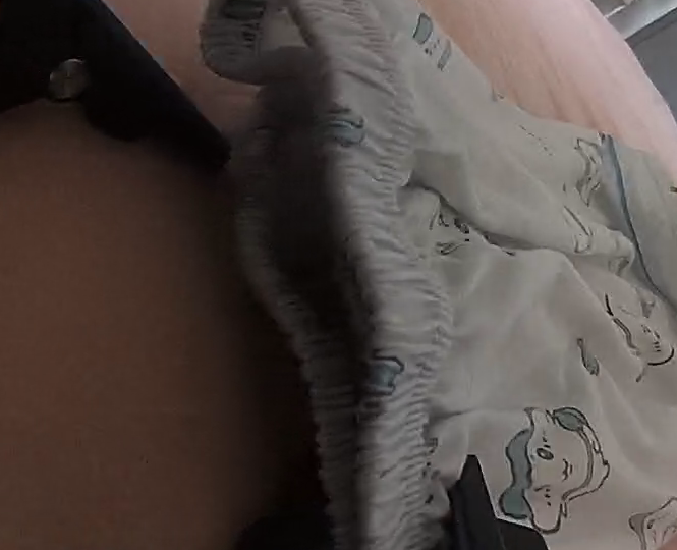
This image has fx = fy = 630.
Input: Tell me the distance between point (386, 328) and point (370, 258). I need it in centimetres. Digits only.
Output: 1.1
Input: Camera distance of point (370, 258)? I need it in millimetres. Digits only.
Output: 99
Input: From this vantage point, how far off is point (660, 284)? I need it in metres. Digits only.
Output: 0.277
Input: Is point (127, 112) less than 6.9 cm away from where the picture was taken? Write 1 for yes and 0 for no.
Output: 0
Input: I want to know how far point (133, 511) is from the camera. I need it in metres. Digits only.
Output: 0.089
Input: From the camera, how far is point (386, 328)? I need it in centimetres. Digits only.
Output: 9.6
